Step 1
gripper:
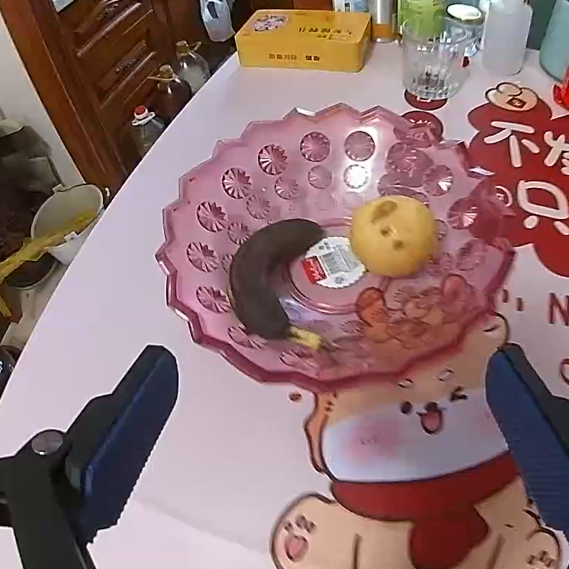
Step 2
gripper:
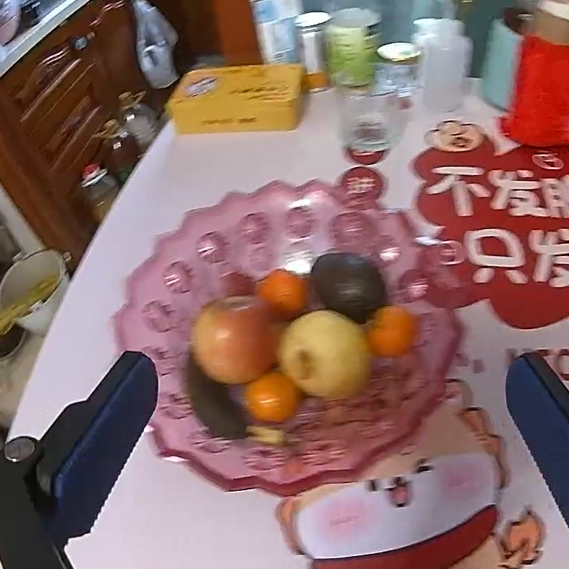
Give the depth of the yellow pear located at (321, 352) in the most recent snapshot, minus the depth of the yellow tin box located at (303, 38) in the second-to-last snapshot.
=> -25.4 centimetres.
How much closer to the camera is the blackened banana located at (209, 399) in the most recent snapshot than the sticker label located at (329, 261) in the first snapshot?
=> 8.7 centimetres.
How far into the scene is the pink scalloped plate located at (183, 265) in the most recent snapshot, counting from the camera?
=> 39.2 centimetres.
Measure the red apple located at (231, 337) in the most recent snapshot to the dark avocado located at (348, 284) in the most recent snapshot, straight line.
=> 10.1 centimetres.
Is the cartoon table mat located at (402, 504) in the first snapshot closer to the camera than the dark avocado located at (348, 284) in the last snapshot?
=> Yes.
